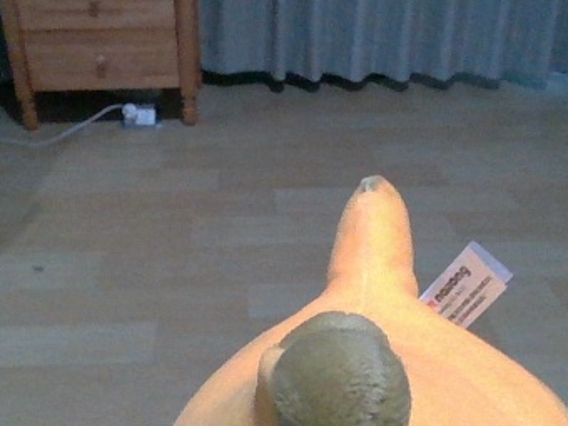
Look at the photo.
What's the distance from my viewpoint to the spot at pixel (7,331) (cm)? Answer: Measured from the camera, the spot at pixel (7,331) is 98.6 centimeters away.
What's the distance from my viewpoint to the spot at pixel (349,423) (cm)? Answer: Measured from the camera, the spot at pixel (349,423) is 8.1 centimeters away.
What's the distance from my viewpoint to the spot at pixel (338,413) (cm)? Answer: Measured from the camera, the spot at pixel (338,413) is 8.2 centimeters away.
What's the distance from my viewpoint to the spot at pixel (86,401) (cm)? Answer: Measured from the camera, the spot at pixel (86,401) is 85.4 centimeters away.
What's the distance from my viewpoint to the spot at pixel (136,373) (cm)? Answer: Measured from the camera, the spot at pixel (136,373) is 90.5 centimeters away.
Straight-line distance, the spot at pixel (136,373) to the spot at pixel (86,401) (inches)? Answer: The spot at pixel (136,373) and the spot at pixel (86,401) are 3.2 inches apart.
